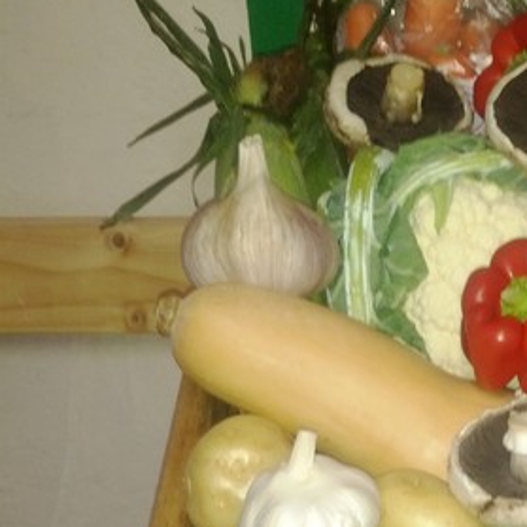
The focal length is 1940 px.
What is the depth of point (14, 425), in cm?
148.3
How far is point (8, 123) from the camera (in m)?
1.336
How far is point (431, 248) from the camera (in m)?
1.121
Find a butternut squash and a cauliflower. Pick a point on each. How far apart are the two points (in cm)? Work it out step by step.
Butternut squash: pixel (325, 376), depth ≈ 105.3 cm
Cauliflower: pixel (475, 250), depth ≈ 111.6 cm
Offset in the image plane ≈ 11.1 cm
Depth offset = 111.6 − 105.3 = 6.3 cm
Total distance = √(offset in the image plane² + depth offset²) = √(11.1² + 6.3²) = 12.8 cm
